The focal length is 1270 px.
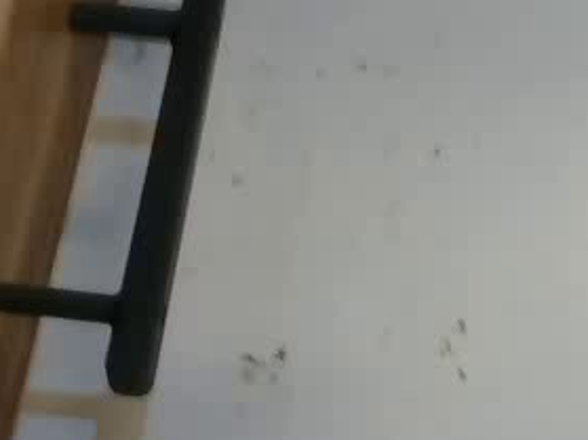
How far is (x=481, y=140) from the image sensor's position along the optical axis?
536 mm

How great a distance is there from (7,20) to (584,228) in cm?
23.6

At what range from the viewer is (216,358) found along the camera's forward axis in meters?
0.481

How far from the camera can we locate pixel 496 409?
0.464m

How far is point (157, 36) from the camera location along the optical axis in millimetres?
492

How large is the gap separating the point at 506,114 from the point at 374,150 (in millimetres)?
60

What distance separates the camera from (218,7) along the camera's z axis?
1.622 ft

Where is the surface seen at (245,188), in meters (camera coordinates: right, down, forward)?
(-0.020, -0.013, 0.526)

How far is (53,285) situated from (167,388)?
66mm

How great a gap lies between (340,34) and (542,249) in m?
0.141

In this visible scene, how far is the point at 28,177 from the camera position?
0.457 meters

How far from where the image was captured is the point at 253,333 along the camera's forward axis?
48.7cm

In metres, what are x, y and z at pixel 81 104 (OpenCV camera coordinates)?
(-0.087, -0.047, 0.530)

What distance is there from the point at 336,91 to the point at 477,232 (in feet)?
0.307

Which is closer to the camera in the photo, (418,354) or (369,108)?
(418,354)

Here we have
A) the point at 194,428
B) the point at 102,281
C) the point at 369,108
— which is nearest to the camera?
the point at 194,428

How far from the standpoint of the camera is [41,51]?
460mm

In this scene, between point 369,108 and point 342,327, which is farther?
point 369,108

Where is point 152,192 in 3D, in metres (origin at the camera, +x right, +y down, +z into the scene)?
(-0.048, -0.009, 0.441)

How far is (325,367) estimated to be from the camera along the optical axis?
0.477 meters

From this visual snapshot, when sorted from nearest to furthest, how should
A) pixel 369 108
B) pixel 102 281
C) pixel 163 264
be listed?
pixel 163 264 → pixel 102 281 → pixel 369 108

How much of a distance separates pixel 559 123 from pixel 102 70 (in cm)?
19.9

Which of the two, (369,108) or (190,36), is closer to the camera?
(190,36)
